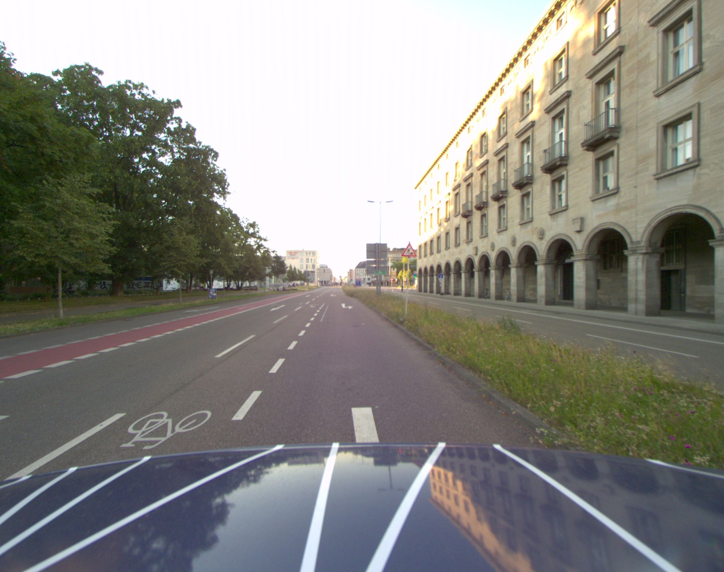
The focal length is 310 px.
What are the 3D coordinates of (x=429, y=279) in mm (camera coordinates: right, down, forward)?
(10674, -1139, 52656)

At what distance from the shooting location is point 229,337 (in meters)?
9.90

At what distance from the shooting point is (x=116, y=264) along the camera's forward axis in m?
26.0

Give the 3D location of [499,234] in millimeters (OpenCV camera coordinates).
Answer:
(12381, -4741, 30168)

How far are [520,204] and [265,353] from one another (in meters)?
25.7

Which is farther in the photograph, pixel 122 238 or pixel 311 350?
pixel 122 238

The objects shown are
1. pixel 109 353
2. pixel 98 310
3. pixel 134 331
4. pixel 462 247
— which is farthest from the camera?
pixel 462 247

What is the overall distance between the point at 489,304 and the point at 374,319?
16.7 meters

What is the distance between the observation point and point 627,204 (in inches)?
677

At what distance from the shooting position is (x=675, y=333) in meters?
12.8

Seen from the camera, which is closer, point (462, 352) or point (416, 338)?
point (462, 352)

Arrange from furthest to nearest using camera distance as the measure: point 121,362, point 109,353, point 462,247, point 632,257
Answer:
point 462,247 > point 632,257 > point 109,353 > point 121,362

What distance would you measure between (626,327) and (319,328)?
12.9m

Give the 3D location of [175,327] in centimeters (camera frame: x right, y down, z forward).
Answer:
(-779, 172, 1233)

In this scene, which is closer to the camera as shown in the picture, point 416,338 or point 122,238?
point 416,338

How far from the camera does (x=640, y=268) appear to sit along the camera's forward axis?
16.6 m

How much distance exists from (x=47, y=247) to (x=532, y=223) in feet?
98.0

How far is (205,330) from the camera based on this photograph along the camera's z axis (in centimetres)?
1158

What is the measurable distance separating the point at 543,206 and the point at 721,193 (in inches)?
425

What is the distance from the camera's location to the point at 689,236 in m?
17.8

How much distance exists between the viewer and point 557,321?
51.3 ft

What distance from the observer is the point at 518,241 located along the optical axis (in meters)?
27.1

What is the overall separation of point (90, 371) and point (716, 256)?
20815mm
